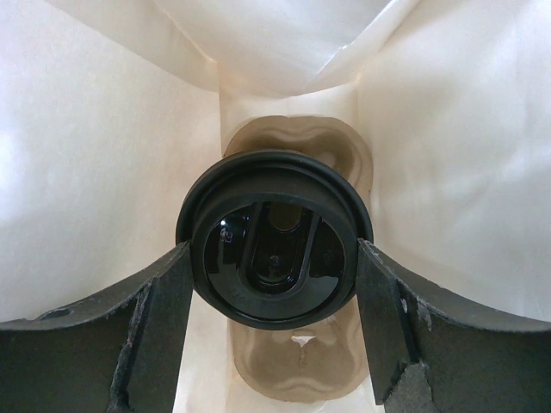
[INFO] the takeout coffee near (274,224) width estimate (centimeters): 8
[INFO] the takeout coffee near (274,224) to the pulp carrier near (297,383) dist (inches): 7
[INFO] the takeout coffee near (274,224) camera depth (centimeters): 14
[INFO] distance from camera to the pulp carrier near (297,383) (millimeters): 253
